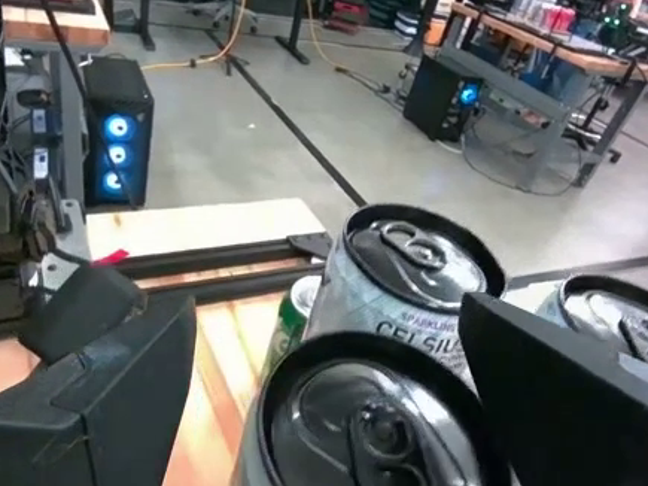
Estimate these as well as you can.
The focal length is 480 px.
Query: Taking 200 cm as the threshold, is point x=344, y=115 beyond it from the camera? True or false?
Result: True.
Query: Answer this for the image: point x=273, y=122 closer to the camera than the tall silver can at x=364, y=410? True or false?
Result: False.
